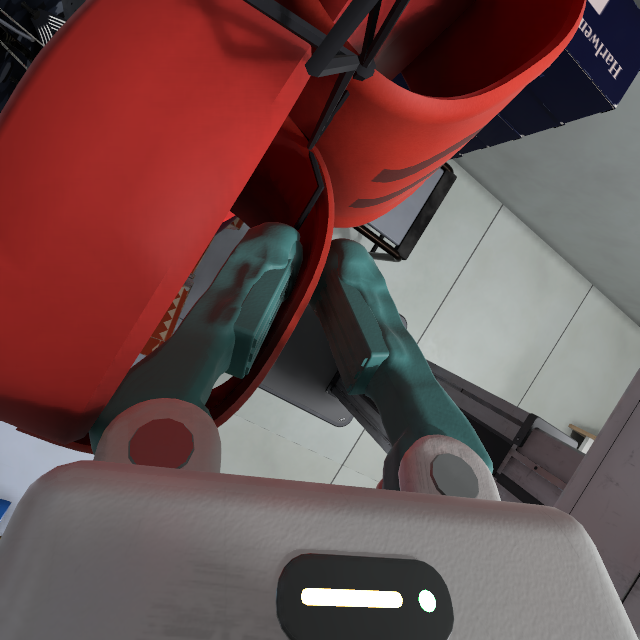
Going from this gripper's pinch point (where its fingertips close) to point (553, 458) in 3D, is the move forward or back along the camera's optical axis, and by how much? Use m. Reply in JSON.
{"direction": "forward", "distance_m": 0.459}

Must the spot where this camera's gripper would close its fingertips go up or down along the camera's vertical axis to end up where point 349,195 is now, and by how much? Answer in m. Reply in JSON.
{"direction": "up", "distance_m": 0.020}

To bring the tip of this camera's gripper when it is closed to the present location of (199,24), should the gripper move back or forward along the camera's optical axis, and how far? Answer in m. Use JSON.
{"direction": "back", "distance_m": 0.080}

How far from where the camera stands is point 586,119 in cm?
98.6

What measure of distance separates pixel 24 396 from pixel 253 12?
0.176ft

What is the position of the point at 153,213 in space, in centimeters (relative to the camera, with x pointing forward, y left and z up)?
(4.0, 1.6, 1.0)

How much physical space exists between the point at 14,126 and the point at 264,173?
0.312 feet

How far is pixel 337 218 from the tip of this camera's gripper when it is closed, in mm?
31

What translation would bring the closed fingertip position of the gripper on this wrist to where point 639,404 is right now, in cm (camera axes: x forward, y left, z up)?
(15.8, -22.1, -7.5)

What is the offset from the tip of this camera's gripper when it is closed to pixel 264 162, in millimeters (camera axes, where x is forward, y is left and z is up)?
(-1, 12, 29)

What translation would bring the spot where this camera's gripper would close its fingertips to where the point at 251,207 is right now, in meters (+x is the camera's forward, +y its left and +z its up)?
(0.030, 0.021, 0.024)

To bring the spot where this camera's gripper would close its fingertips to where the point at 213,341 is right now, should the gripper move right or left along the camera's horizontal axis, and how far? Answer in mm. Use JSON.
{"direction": "left", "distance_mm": 17}

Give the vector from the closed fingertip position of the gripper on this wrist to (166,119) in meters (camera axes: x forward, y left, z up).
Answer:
(-0.082, 0.010, 0.002)

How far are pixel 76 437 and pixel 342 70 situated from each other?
0.064 metres

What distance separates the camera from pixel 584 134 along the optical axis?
103.2cm

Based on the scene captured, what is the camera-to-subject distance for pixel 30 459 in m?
1.152

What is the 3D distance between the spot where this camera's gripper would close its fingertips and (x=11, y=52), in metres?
0.609

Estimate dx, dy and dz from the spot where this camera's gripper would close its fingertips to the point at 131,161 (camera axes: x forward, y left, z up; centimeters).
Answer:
(-8.3, 1.3, -0.2)

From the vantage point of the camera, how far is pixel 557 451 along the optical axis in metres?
0.581

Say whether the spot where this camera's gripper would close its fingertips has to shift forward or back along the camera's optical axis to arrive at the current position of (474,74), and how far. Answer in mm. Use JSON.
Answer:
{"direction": "forward", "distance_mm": 22}
